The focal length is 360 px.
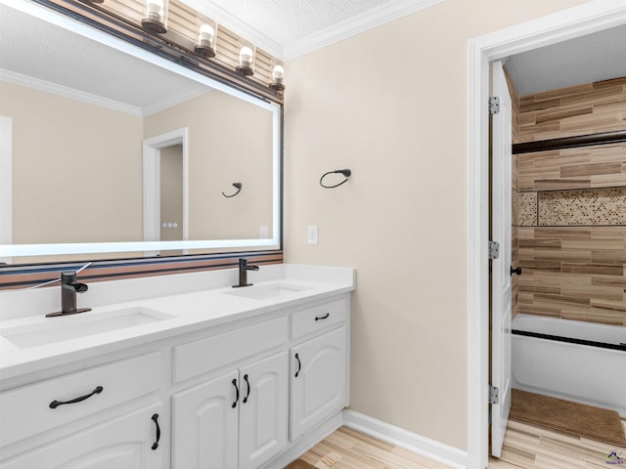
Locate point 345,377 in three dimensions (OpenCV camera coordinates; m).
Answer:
(0.19, 0.83, 2.11)

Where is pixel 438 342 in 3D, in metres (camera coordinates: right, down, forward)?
(0.64, 0.55, 1.83)

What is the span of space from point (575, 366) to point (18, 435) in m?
2.89

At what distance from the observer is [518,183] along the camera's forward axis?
129 inches

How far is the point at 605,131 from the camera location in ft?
9.45

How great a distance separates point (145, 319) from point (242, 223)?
0.89 m

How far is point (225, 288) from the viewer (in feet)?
6.64

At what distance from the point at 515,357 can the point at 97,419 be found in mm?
2601

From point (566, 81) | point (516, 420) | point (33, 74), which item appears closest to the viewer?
point (33, 74)

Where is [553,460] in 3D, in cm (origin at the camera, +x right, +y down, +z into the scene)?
(121, 114, 183)

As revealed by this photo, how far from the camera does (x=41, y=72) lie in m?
1.44

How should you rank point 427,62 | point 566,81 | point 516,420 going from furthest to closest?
point 566,81 → point 516,420 → point 427,62

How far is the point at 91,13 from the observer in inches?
60.7

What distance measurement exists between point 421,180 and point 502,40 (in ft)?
2.31

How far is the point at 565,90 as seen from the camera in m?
3.03

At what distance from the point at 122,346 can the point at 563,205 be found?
3433 mm

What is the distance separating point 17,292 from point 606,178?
3829 mm

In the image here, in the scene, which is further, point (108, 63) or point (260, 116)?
point (260, 116)

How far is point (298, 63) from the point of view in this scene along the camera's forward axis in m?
2.37

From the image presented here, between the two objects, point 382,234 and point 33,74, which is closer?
point 33,74

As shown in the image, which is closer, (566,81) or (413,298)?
(413,298)

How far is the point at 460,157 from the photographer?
1.76 metres

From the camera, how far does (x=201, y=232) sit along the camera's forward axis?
2033mm
